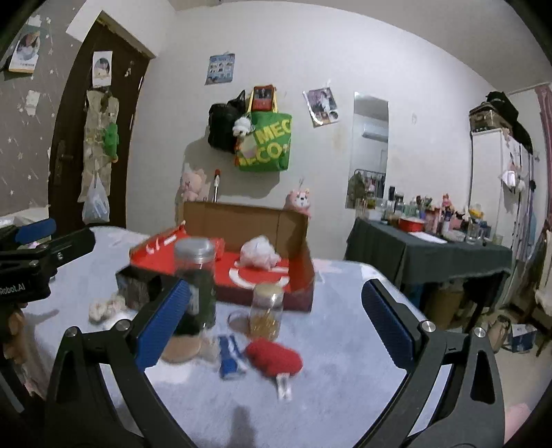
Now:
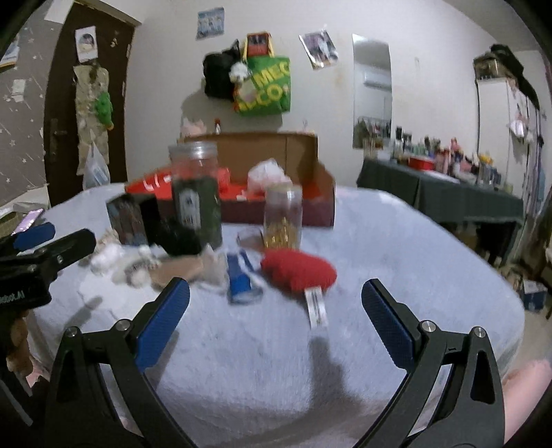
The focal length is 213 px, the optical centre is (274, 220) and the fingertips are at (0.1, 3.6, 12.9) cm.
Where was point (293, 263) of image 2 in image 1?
[270, 353]
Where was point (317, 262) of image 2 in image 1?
[289, 353]
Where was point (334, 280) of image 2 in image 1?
[300, 368]
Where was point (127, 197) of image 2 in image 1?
[135, 274]
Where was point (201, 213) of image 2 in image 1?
[199, 303]
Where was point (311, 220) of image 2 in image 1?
[291, 306]
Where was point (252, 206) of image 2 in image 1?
[241, 292]
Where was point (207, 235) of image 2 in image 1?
[204, 319]
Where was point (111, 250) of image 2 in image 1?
[119, 317]
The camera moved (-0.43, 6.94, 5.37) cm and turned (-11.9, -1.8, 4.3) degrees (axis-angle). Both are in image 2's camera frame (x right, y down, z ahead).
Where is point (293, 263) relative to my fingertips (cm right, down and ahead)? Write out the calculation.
Same point in image 1: (270, 353)
Lens distortion: too large to triangulate
Depth ≈ 18.1 cm
Right of the camera = (x - centre x) * depth / focal length = (293 - 274) * 18.1 / 213 = 1.6 cm
Down from the camera = (y - centre y) * depth / focal length = (263 - 220) * 18.1 / 213 = 3.7 cm
Offset = (right, down, depth) - fingertips = (1.6, 3.7, 18.1) - (0.1, 3.6, 12.9) = (1.5, 0.1, 5.2) cm
Between the fingers? no
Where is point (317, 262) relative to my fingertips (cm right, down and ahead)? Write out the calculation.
Same point in image 1: (289, 353)
Lens distortion: too large to triangulate
Depth ≈ 17.9 cm
Right of the camera ≈ 3.7 cm
Down from the camera ≈ 3.7 cm
Offset = (right, down, depth) - fingertips = (3.7, 3.7, 17.9) - (0.1, 3.6, 12.9) = (3.6, 0.1, 5.0) cm
Between the fingers? no
